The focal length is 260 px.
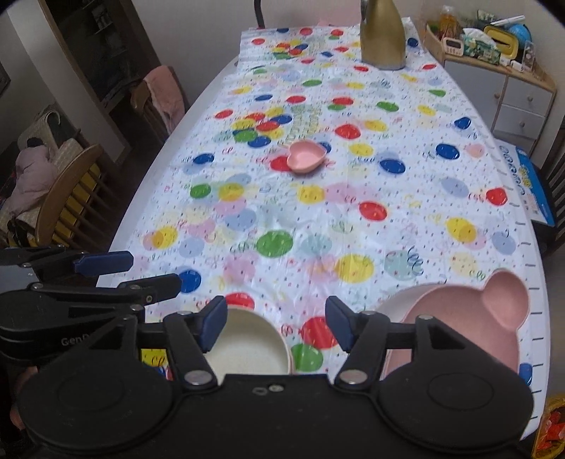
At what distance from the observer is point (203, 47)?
3.147 feet

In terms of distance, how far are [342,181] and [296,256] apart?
14.7 cm

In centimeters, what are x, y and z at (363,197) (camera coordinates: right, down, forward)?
(12.9, -6.5, 37.7)

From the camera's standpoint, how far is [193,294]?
0.351 meters

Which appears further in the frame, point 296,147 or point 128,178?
point 128,178

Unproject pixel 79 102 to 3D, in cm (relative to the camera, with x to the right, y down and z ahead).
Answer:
(-152.6, -106.7, 138.7)

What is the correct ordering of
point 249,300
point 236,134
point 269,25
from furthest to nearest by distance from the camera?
point 269,25 > point 236,134 > point 249,300

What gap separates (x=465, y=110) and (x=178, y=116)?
1.175m

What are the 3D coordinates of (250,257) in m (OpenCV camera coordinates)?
(-0.037, 0.024, 0.364)

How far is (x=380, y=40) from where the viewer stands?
0.522 meters

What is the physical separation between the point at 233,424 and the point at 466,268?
35.8cm

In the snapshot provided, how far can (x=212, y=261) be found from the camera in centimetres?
37.5

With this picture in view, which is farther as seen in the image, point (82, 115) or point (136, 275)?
point (82, 115)

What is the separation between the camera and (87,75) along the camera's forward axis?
6.425ft

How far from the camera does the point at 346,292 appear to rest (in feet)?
1.015

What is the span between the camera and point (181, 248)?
400mm

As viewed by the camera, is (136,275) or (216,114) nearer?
(136,275)

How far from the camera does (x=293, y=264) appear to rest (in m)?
0.344

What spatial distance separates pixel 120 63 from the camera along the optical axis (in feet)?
7.191

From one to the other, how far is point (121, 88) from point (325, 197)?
353.3 cm

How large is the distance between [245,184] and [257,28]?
0.754 m

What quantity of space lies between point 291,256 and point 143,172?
1.859 meters

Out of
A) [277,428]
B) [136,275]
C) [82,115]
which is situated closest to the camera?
[277,428]
